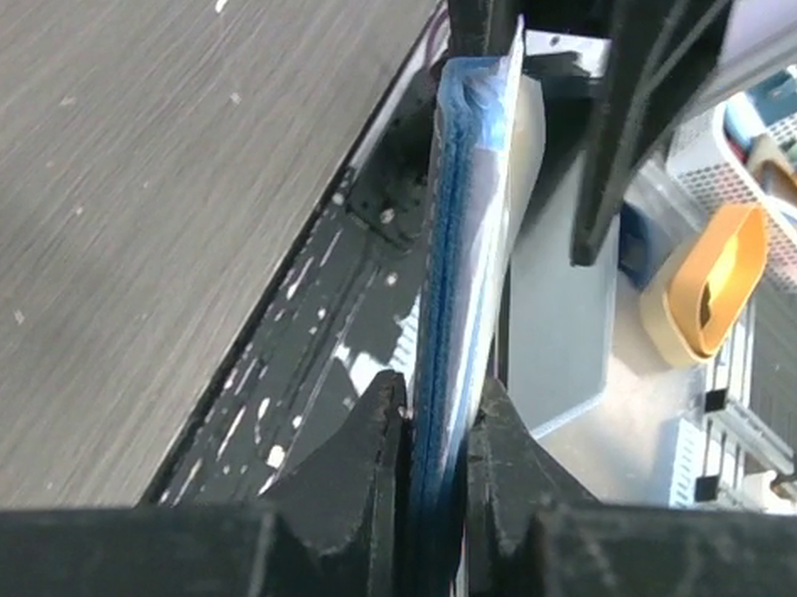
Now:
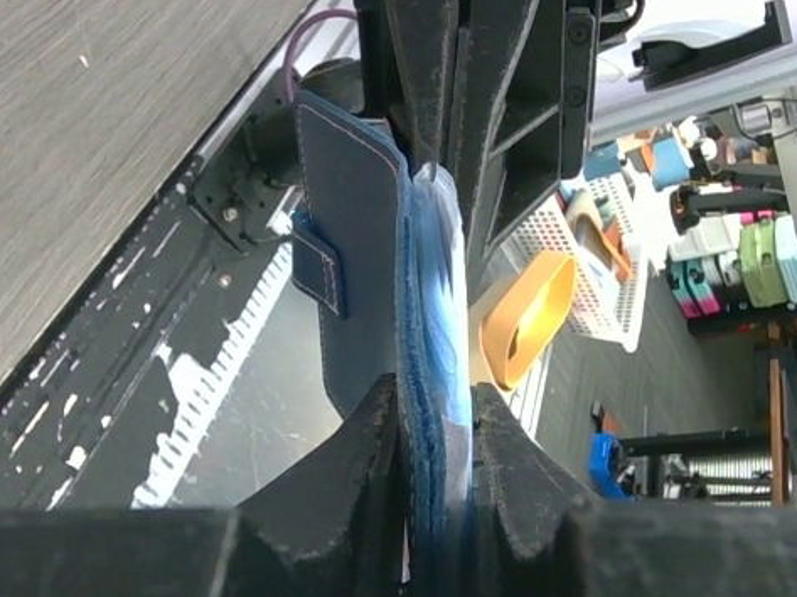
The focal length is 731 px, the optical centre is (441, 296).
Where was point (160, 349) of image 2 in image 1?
[339, 351]
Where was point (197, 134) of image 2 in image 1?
[347, 146]
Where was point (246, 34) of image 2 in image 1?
[380, 45]
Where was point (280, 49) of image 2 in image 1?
[417, 52]
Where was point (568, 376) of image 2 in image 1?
[793, 349]
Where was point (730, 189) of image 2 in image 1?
out of view
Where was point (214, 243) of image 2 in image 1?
[376, 246]
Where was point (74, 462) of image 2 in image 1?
[274, 461]
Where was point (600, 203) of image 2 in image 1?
[787, 146]
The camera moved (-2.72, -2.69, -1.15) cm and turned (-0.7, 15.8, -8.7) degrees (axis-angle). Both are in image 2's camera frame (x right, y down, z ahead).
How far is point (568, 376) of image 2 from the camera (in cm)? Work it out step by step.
Same point in image 1: (793, 349)
Lens distortion: small
With the camera's turn undone = (793, 349) rotated by (0.7, -15.8, 8.7) degrees = (559, 370)
Disparity in x = 559 − 568 = -9 px, too small to triangulate
Depth by eye ≈ 321.5 cm
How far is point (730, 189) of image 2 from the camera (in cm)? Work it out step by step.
Same point in image 1: out of view, so can't triangulate
Depth by eye ≈ 145.0 cm
